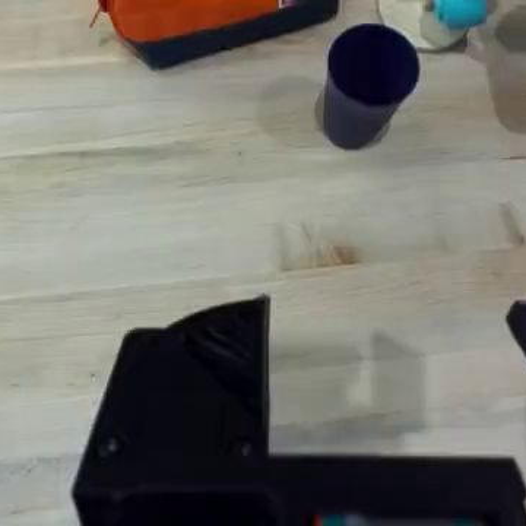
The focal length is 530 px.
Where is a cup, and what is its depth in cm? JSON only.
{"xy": [371, 85], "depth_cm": 50.3}
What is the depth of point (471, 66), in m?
0.552
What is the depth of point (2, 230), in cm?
49.4
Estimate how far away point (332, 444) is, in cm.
46.9
